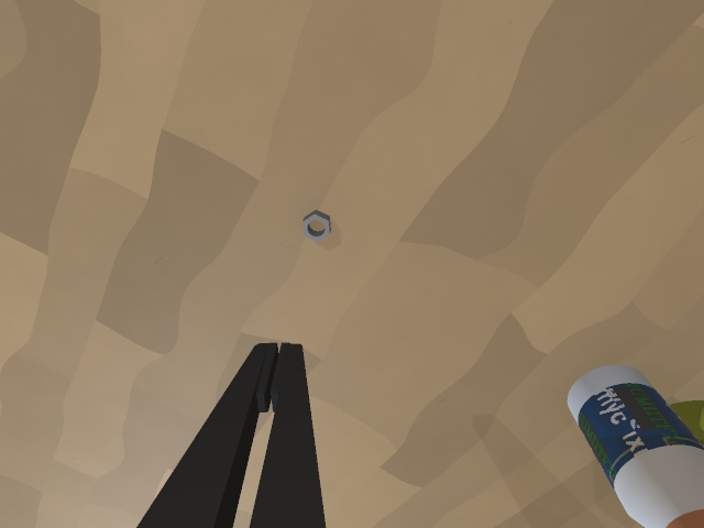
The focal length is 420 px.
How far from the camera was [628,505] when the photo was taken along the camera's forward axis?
19.8 cm

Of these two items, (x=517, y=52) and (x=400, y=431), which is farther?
(x=400, y=431)

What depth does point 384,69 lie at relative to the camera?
0.591 feet

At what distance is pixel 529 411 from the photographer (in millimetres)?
263

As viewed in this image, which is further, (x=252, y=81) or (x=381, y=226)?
(x=381, y=226)

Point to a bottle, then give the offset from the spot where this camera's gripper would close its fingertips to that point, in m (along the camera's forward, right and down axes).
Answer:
(641, 447), offset (0.091, 0.155, 0.064)

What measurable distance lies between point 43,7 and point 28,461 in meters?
0.298

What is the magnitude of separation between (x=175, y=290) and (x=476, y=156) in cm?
17.2

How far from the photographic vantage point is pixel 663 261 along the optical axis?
0.214m

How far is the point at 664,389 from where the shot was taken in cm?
25.1

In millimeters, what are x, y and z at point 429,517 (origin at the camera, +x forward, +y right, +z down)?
(314, 57, 188)

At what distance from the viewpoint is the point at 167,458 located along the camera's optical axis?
0.972 ft

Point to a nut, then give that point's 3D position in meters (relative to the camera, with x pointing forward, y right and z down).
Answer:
(314, 233), at (0.211, -0.019, -0.015)

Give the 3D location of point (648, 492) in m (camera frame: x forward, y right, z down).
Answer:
(0.189, 0.132, 0.102)

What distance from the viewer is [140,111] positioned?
192mm

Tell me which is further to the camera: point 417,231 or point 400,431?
point 400,431

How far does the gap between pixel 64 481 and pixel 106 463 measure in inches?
1.67

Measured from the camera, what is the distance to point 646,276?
21.9 centimetres

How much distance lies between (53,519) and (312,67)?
39.1 centimetres
